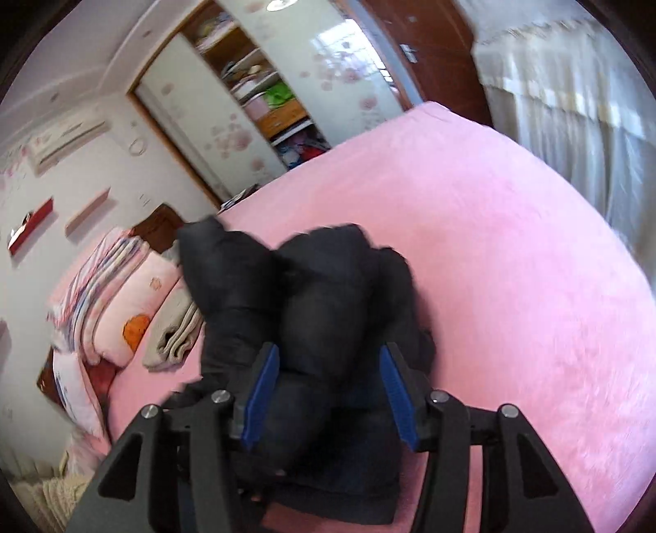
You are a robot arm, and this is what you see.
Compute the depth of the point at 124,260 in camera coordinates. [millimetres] 864 mm
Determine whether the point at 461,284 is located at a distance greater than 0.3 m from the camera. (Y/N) N
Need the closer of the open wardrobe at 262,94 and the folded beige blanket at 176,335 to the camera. The folded beige blanket
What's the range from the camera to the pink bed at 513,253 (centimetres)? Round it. 24 cm
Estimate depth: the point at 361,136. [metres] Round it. 1.06 m
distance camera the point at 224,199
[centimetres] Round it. 227 cm
